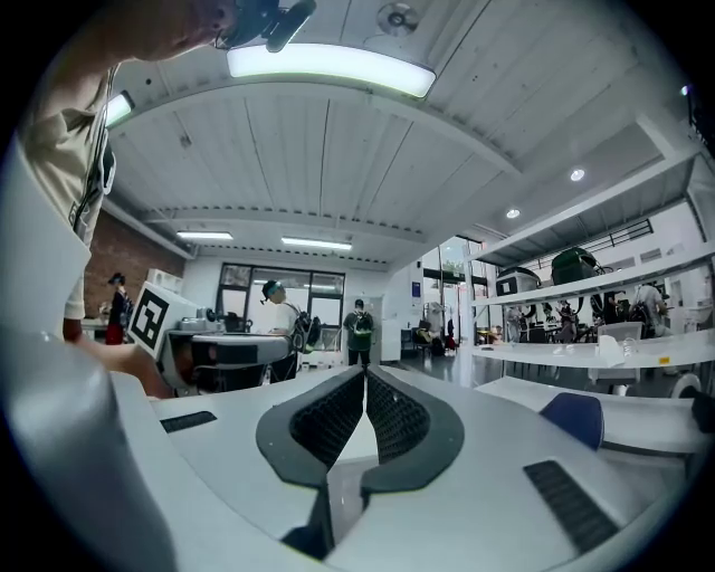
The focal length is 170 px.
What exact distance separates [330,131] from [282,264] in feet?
13.14

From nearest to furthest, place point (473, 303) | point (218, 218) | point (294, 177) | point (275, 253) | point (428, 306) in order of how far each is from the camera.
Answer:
point (473, 303) < point (294, 177) < point (218, 218) < point (275, 253) < point (428, 306)

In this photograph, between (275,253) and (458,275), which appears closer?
(275,253)

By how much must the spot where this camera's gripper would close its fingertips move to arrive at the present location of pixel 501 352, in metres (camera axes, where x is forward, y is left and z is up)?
(0.926, -1.085, -0.468)

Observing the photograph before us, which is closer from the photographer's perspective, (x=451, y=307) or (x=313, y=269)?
(x=313, y=269)

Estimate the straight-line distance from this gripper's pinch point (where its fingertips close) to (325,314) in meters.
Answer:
4.81

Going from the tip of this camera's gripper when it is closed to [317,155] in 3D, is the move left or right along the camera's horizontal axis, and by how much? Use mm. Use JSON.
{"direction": "left", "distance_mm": 479}

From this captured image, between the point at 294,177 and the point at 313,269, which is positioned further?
the point at 313,269

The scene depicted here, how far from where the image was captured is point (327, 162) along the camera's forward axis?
169.6 cm

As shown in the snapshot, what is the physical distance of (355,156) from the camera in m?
1.62

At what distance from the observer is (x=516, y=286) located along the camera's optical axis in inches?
43.55

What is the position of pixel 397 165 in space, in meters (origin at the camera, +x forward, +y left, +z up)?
(1.699, -0.417, 1.378)

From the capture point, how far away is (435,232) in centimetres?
291.2

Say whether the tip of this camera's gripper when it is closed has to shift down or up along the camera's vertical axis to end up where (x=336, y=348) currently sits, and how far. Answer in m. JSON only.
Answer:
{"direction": "down", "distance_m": 1.726}

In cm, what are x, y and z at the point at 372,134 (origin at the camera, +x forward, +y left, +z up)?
(133.7, -11.3, 147.9)

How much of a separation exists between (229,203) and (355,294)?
3.67m

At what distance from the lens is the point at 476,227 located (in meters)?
6.17

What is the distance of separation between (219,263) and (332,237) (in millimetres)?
3716

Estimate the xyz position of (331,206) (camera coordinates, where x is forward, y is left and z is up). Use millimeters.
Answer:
(2523, 474, 1254)

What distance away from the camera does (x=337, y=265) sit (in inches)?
191.28

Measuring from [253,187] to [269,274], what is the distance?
3052 mm

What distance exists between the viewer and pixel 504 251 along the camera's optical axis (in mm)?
1266

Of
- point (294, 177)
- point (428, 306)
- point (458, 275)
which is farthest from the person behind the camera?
point (458, 275)

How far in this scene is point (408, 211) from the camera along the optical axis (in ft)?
8.39

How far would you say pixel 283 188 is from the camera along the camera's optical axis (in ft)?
6.88

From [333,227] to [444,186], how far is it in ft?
5.95

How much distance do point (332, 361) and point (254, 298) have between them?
2839 millimetres
